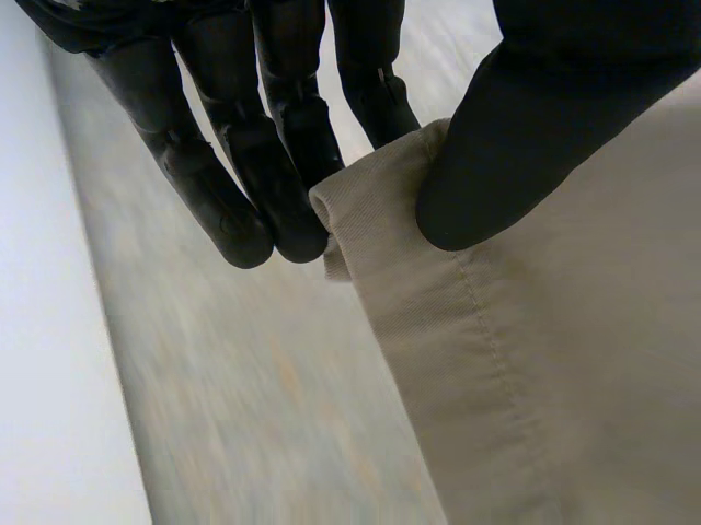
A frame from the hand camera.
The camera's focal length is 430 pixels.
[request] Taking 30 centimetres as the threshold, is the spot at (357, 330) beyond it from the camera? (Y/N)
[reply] Y
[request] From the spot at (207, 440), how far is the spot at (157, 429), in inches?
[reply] Roughly 3 inches.
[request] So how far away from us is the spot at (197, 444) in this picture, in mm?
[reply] 559 millimetres or so.
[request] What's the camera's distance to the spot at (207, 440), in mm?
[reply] Around 556 millimetres.
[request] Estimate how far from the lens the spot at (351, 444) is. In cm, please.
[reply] About 50 centimetres.
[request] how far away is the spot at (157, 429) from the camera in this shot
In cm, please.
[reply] That's 58 centimetres.
